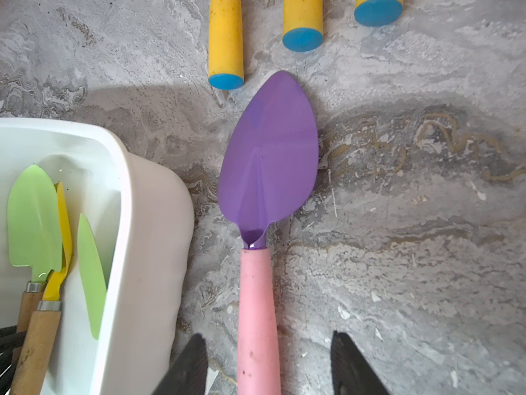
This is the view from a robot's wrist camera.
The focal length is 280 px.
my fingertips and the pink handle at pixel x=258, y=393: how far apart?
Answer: The fingertips are 73 millimetres from the pink handle at pixel x=258, y=393.
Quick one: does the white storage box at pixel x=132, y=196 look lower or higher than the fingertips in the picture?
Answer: In the picture, the white storage box at pixel x=132, y=196 appears higher than the fingertips.
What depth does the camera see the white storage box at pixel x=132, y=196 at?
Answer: It's about 143 millimetres away.
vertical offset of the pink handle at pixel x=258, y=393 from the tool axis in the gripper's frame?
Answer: The up/down move of the end effector in its own frame that lines it up with the pink handle at pixel x=258, y=393 is 68 millimetres down.
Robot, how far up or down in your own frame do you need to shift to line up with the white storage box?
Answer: Looks like 21 millimetres up.
